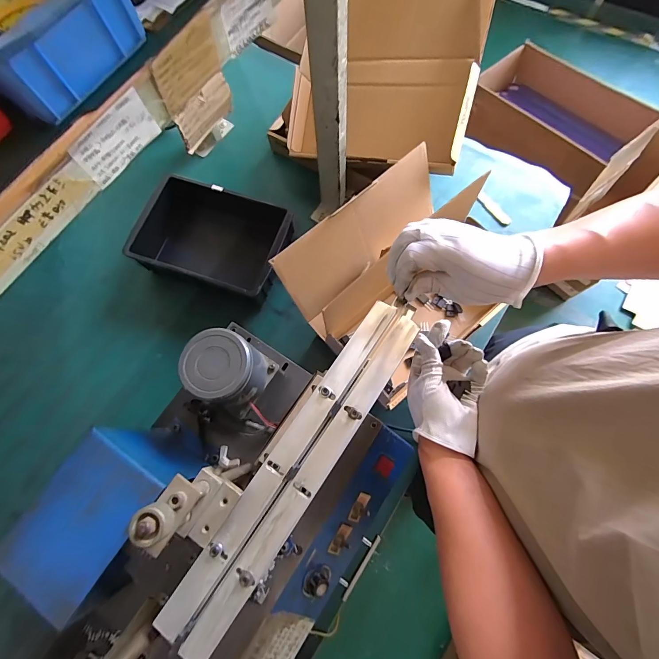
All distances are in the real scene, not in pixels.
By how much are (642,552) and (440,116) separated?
28.10 inches

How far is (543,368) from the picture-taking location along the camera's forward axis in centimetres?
33.7

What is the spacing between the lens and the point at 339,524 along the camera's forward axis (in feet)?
1.455

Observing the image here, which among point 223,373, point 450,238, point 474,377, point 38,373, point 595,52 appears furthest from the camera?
point 595,52

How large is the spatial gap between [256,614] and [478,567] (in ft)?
0.846

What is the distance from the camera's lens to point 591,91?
103.3cm

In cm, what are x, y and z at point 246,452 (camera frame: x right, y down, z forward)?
(-10.7, 15.9, 43.8)

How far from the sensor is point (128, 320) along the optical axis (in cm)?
72.1

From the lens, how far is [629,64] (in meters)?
1.873

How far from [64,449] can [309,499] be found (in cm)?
53.3

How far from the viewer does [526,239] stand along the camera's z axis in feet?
1.063

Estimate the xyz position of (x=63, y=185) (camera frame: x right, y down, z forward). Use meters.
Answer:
(-0.234, -0.127, 0.300)

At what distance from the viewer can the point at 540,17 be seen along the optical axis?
1959 millimetres

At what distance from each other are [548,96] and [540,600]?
1411mm

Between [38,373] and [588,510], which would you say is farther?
[38,373]

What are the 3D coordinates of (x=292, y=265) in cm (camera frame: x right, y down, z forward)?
(-6.0, -10.1, 54.2)

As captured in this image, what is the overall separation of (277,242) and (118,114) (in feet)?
1.341

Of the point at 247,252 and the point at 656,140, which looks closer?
the point at 247,252

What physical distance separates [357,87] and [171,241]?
488 millimetres

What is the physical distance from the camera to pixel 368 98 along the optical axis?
678 millimetres

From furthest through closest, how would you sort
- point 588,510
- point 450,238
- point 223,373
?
point 223,373
point 450,238
point 588,510

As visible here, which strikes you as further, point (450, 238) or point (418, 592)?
point (418, 592)

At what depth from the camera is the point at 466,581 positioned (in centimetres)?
29.5
